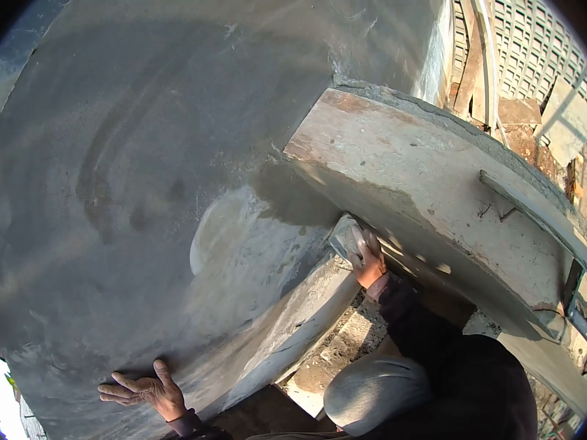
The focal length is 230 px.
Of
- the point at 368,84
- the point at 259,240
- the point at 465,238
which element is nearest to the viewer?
the point at 465,238

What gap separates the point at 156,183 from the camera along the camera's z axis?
168 mm

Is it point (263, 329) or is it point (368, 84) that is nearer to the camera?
point (368, 84)

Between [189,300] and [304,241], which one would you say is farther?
[304,241]

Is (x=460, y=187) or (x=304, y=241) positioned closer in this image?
(x=460, y=187)

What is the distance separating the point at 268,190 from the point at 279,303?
0.334 m

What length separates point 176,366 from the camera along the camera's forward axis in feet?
0.971

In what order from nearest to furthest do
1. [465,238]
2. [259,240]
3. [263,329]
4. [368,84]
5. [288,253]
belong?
[465,238] → [368,84] → [259,240] → [288,253] → [263,329]

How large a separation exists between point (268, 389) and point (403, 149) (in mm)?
1324

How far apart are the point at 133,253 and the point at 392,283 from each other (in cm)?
43.4

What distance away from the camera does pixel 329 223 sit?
20.28 inches

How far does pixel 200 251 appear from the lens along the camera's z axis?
250mm

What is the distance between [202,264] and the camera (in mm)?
261

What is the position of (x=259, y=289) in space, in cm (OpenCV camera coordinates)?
(-6.4, 13.1, 41.4)

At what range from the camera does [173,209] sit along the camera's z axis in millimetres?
196

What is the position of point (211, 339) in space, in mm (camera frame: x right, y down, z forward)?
(-153, 221, 357)

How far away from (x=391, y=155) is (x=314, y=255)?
37.3 centimetres

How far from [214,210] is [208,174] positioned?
1.76 inches

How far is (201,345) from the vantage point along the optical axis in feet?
1.114

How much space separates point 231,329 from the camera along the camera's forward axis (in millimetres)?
402

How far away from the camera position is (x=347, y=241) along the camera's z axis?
469 mm

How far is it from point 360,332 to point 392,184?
5.649ft

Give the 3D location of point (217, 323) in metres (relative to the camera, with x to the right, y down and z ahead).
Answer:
(-0.133, 0.181, 0.352)
